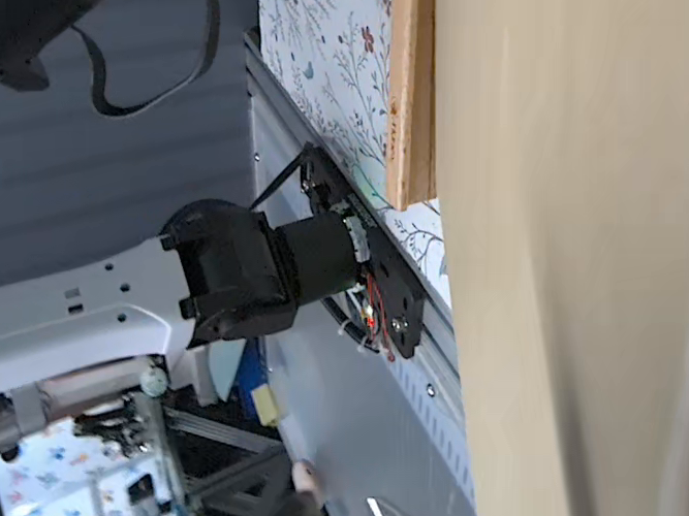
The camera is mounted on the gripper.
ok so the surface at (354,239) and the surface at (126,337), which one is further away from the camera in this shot The surface at (354,239) is the more distant one.
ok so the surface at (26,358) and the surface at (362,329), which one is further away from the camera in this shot The surface at (362,329) is the more distant one.
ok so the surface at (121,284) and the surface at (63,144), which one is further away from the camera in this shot The surface at (63,144) is the more distant one.
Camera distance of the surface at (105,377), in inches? Roughly 22.5 inches.
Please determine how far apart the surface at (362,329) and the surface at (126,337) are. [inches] Approximately 7.7 inches.
